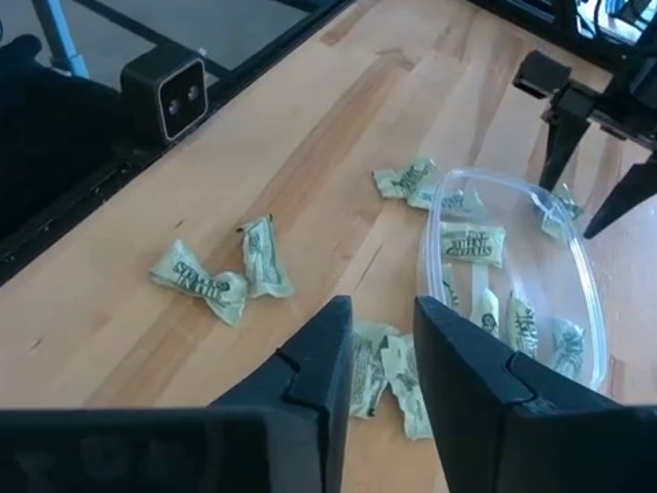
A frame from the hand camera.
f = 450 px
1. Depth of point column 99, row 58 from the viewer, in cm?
About 151.9 cm
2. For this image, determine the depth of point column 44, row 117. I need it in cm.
About 48.5 cm
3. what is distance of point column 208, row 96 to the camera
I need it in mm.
About 334 mm
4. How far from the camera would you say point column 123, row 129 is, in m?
About 0.287 m
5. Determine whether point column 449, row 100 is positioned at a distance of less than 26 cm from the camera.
No
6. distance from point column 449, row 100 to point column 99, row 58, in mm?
About 1499 mm
